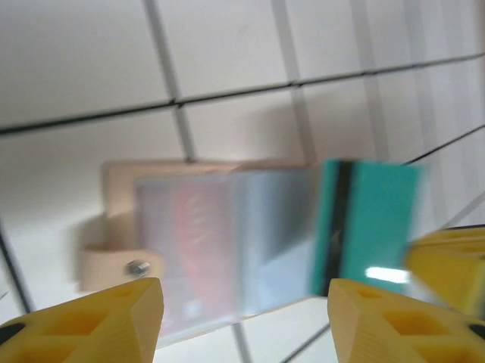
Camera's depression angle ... 56 degrees
